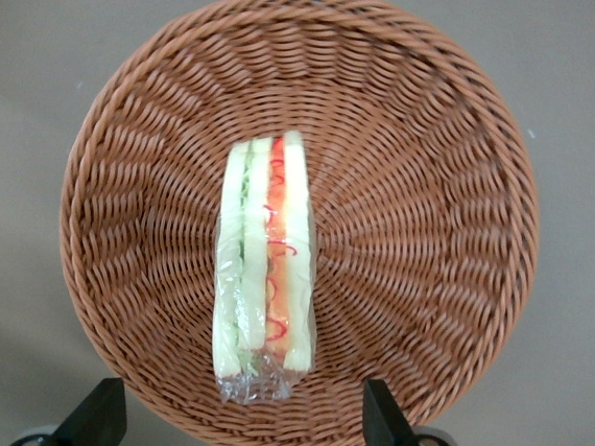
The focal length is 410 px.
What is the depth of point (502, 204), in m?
0.24
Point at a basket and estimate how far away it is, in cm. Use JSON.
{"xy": [431, 208], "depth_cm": 28.0}
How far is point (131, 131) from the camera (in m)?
0.25
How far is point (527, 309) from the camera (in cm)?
30.6
